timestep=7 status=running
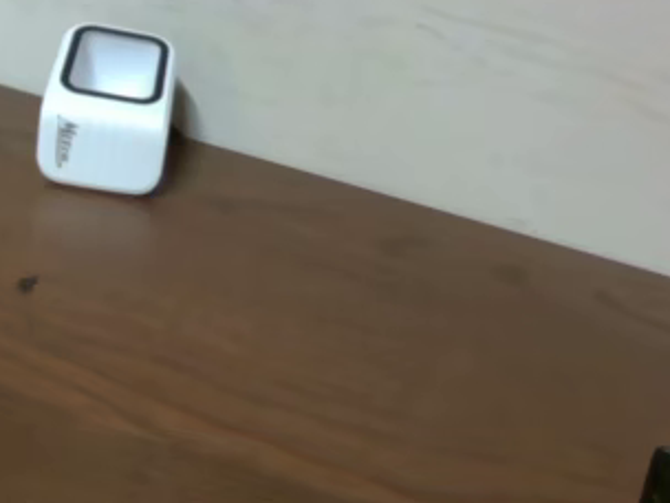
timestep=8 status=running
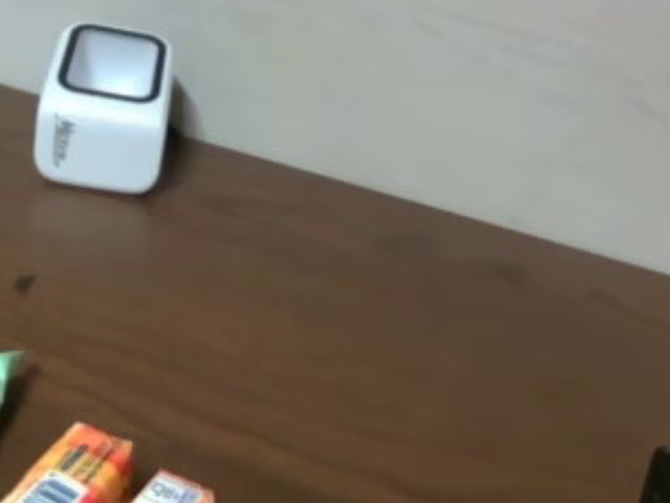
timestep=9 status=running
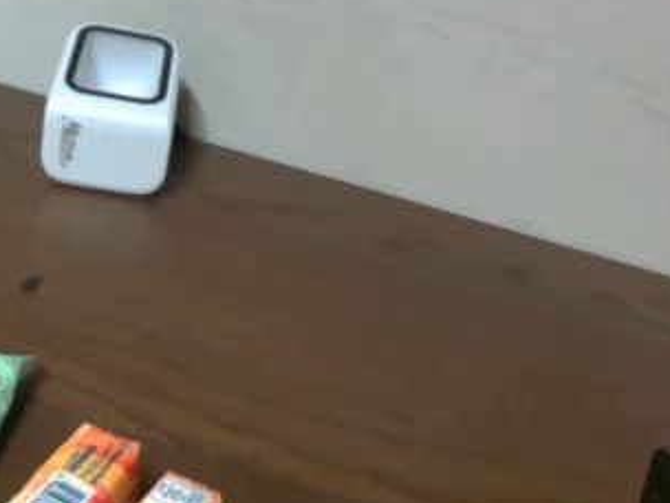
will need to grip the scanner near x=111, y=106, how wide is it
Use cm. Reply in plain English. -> The real width of the scanner near x=111, y=106 is roughly 8.6 cm.
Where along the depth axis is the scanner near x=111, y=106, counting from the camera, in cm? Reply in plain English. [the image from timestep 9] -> In camera coordinates, the scanner near x=111, y=106 has a depth of 49.0 cm.
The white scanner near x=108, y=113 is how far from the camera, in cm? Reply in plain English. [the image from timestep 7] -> The camera's distance to the white scanner near x=108, y=113 comes out to 49.0 cm.
